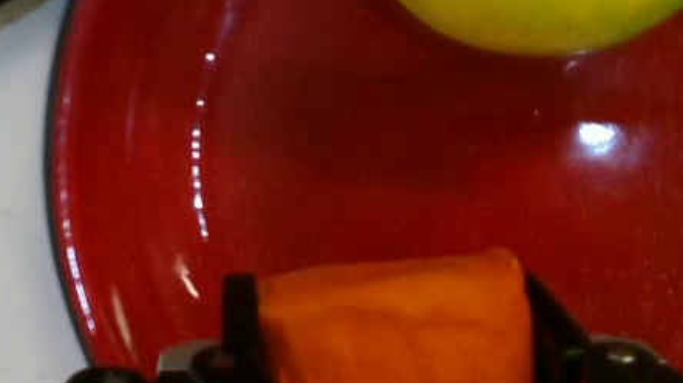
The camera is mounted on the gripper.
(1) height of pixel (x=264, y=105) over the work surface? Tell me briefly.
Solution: Pixel (x=264, y=105) is 0.0 centimeters above the work surface.
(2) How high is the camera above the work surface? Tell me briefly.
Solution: The camera is 26.0 centimeters above the work surface.
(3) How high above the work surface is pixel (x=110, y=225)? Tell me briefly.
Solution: Pixel (x=110, y=225) is 2.3 centimeters above the work surface.
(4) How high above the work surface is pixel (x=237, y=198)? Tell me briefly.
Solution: Pixel (x=237, y=198) is 0.0 centimeters above the work surface.
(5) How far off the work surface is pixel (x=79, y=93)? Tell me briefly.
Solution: Pixel (x=79, y=93) is 3.2 centimeters above the work surface.
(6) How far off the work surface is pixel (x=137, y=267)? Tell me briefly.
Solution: Measured up from the work surface, pixel (x=137, y=267) is at 1.9 centimeters.
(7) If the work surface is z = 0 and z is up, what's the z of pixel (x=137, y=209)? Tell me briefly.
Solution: Measured up from the work surface, pixel (x=137, y=209) is at 1.6 centimeters.
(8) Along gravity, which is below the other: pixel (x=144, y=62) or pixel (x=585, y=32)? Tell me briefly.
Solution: The one that's lower is pixel (x=144, y=62).
